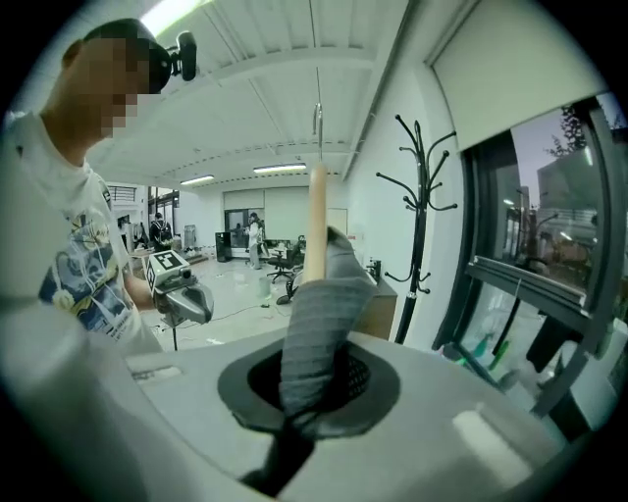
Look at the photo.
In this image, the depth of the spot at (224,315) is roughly 183.0 centimetres.
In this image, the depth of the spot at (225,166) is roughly 306.0 centimetres.
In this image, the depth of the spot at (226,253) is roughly 471.4 centimetres.
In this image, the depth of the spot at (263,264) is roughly 415.8 centimetres.
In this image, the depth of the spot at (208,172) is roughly 321.5 centimetres.
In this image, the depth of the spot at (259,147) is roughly 261.1 centimetres.
